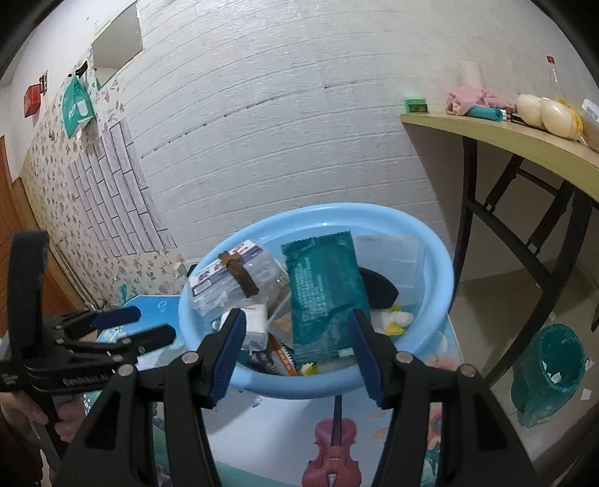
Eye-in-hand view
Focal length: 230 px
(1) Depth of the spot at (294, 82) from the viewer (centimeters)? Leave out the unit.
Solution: 50.3
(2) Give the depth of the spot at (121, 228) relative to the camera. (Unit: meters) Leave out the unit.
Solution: 0.859
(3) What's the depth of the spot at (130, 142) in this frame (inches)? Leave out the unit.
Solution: 24.6
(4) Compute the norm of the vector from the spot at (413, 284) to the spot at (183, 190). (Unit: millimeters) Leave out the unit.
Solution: 779
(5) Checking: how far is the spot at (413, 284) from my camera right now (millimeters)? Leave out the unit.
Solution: 182
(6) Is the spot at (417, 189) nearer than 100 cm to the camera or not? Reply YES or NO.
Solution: YES
